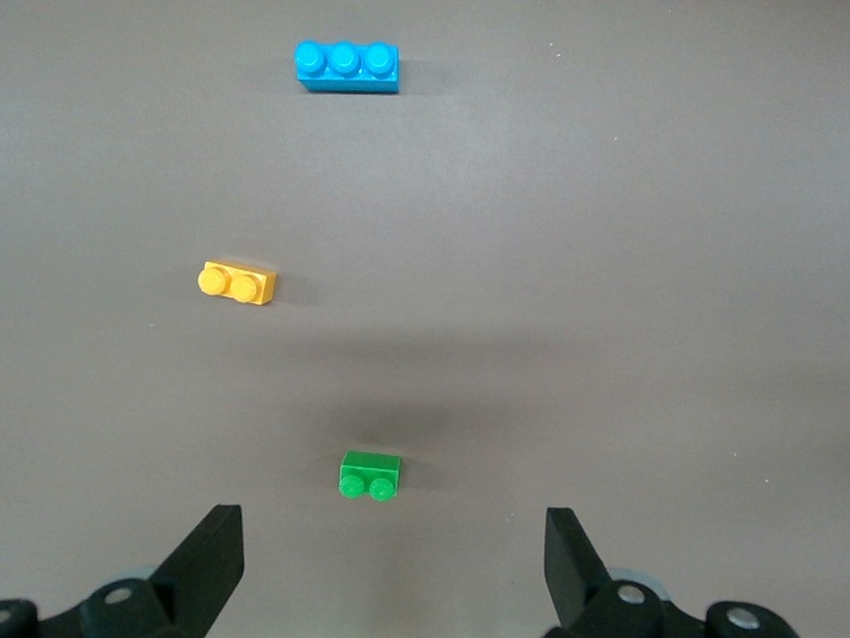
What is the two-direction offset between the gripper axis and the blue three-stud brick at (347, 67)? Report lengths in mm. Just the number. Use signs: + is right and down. [-65, -270]
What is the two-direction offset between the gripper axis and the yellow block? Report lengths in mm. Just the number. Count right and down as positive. [-179, -72]
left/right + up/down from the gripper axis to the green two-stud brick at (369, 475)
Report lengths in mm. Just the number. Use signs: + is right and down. [-54, 133]
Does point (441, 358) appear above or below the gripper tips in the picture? Above.
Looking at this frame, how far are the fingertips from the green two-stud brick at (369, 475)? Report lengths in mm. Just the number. 405
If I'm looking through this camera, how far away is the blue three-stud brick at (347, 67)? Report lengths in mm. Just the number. 469
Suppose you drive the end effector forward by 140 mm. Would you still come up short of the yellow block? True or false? True.
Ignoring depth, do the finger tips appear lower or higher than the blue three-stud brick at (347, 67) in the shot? Lower.
